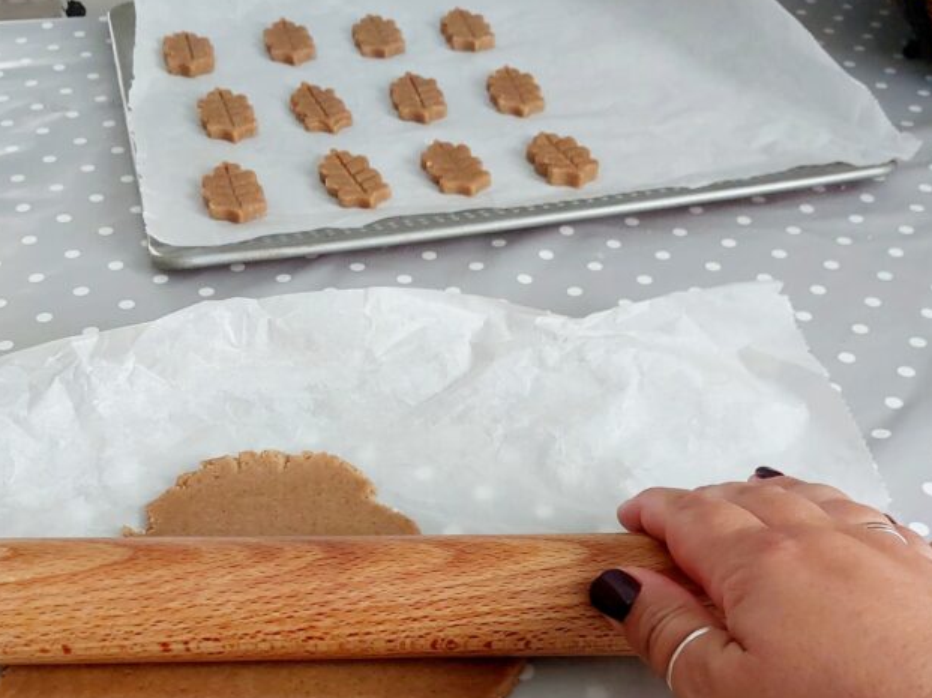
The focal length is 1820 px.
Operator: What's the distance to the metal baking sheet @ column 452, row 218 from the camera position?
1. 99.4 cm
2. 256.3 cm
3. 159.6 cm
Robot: 1
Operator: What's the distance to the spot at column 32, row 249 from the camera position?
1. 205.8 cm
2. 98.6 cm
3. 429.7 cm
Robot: 2
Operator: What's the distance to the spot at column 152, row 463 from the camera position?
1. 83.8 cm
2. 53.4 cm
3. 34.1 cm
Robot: 1
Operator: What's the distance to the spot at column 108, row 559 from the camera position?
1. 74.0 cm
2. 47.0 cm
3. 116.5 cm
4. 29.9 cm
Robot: 1
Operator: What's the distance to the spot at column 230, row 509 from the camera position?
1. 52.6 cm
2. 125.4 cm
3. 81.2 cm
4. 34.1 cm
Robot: 3
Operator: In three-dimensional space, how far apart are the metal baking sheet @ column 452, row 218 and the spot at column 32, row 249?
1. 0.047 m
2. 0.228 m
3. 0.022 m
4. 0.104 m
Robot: 2
